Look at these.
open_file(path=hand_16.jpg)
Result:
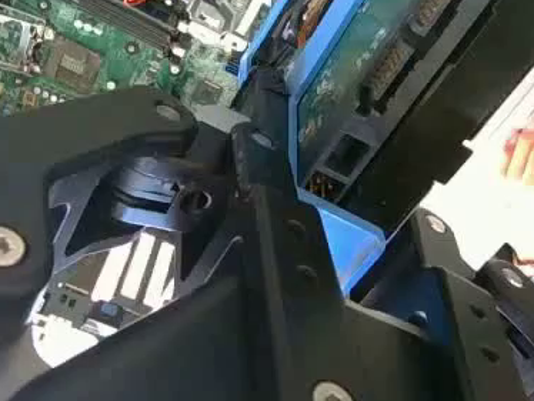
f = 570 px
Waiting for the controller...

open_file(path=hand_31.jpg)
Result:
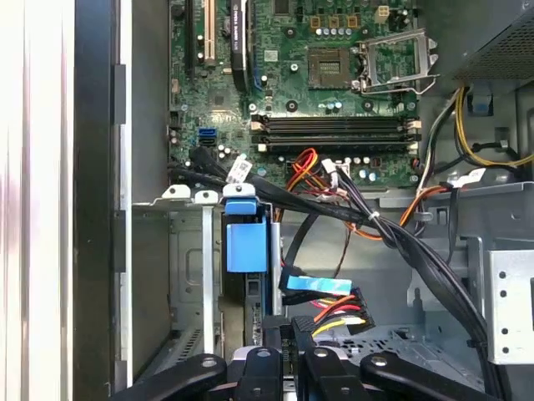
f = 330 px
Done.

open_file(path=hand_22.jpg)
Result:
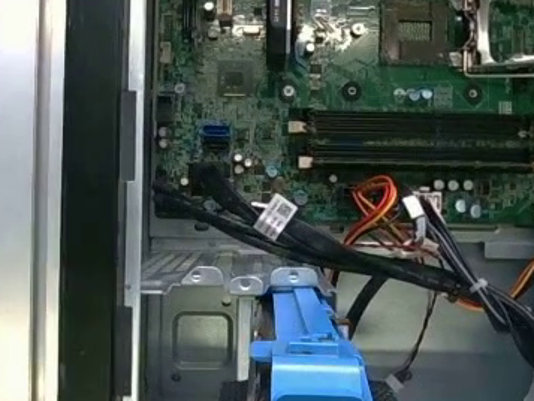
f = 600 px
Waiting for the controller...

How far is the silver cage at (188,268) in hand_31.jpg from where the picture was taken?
I'd estimate 0.332 meters.
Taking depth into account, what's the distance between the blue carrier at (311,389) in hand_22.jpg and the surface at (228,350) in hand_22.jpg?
Approximately 0.270 meters.
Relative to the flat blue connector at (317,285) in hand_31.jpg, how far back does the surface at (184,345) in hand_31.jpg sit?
Roughly 0.099 meters farther from the camera.
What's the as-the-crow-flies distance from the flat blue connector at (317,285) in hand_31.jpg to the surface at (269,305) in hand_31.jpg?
0.036 meters
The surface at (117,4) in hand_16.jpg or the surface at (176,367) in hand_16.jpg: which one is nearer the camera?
I'd say the surface at (176,367) in hand_16.jpg.
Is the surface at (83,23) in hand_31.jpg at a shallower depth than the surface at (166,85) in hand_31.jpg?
Yes
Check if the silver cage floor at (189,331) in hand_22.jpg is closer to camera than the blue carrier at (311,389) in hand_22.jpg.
No
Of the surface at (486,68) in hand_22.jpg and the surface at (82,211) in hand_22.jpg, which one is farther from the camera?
The surface at (486,68) in hand_22.jpg is farther.
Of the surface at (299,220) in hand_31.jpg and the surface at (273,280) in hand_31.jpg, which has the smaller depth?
The surface at (273,280) in hand_31.jpg is nearer.
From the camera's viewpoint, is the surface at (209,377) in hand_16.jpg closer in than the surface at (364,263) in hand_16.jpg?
Yes
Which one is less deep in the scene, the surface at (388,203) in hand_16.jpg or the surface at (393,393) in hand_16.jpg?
The surface at (393,393) in hand_16.jpg is in front.
